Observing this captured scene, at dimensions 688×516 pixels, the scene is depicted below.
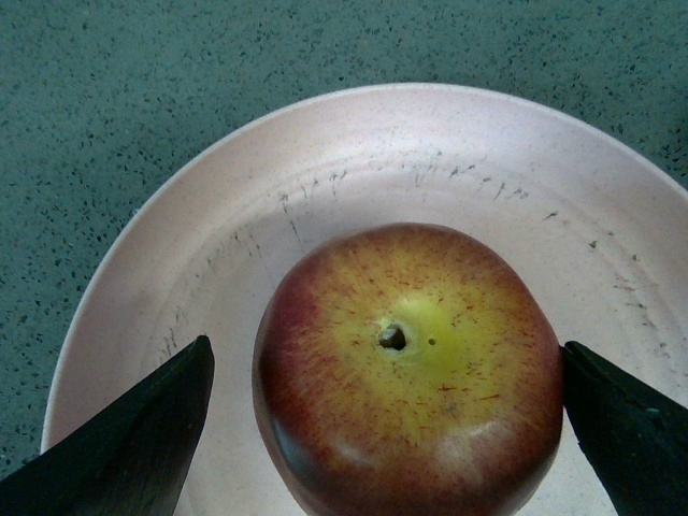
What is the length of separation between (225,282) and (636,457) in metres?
0.130

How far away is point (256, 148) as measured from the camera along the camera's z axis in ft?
0.514

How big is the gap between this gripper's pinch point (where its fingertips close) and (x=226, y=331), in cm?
7.2

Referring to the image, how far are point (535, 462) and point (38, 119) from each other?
0.232 metres

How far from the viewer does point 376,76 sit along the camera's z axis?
0.639ft

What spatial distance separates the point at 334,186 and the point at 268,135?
0.032m

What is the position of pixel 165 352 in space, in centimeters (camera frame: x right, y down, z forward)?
(-6.2, 3.1, 14.9)

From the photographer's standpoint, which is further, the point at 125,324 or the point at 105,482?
the point at 125,324

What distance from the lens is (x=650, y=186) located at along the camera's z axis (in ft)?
0.472

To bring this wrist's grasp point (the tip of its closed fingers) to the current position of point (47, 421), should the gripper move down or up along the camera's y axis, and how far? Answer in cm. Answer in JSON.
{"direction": "down", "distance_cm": 2.4}

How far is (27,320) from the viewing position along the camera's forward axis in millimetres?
162

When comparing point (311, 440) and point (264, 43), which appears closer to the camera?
point (311, 440)

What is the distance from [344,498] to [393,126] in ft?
0.430

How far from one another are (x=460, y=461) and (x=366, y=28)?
19.6cm

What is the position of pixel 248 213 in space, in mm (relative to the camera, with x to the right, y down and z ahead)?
(-36, -19, 164)

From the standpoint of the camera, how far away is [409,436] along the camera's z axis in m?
0.075

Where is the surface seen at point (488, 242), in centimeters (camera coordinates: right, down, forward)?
(5.5, -0.8, 16.3)

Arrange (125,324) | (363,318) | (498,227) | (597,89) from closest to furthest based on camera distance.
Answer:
(363,318)
(125,324)
(498,227)
(597,89)

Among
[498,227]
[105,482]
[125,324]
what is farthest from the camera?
[498,227]

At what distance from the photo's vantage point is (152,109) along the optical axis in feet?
0.630

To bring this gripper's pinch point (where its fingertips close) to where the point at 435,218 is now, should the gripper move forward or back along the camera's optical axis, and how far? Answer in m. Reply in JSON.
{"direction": "forward", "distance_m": 0.065}

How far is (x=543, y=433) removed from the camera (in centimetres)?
7.8

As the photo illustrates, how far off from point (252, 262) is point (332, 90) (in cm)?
8.9

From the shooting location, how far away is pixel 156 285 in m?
0.149

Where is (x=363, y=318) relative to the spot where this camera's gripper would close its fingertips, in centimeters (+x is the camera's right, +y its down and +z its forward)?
(-0.5, -1.1, -1.8)

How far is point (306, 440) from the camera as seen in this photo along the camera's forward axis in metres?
0.079

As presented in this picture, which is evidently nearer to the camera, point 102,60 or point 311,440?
point 311,440
